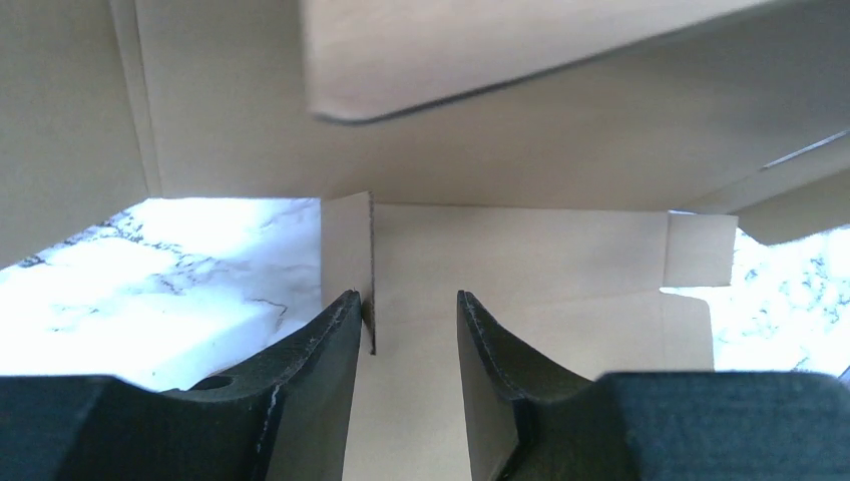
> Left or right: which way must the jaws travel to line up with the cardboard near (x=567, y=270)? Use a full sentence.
The cardboard near (x=567, y=270) is positioned to the gripper's right.
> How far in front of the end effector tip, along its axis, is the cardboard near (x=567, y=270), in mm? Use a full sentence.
Measured along the approach axis, the fingertips are short of the cardboard near (x=567, y=270) by 80 mm.
